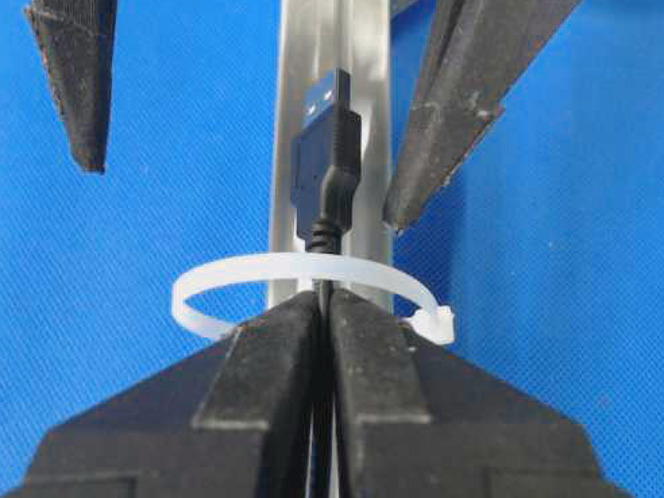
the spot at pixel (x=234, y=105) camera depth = 0.263 m.
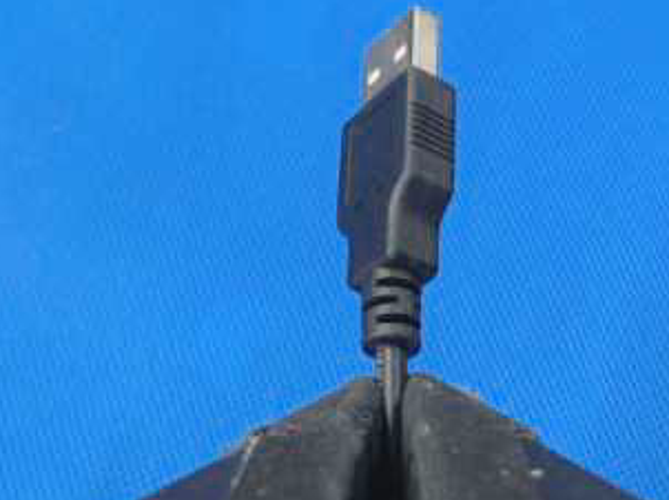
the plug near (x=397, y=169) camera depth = 0.165 m.
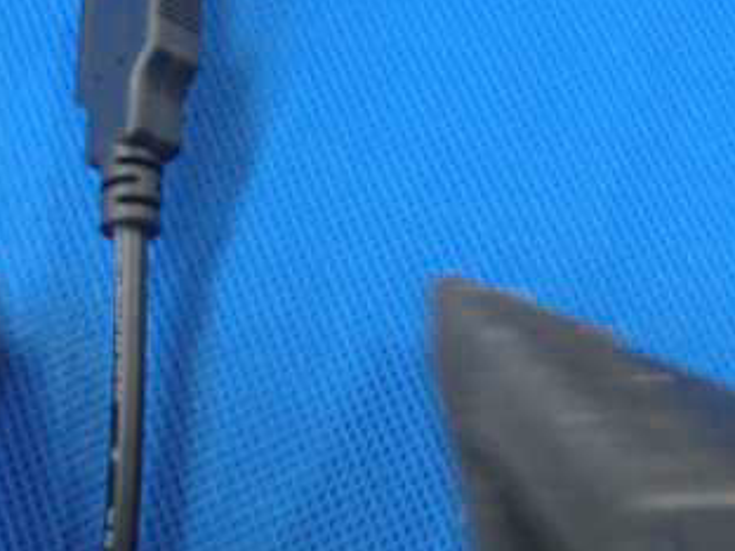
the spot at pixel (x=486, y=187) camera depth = 0.164 m.
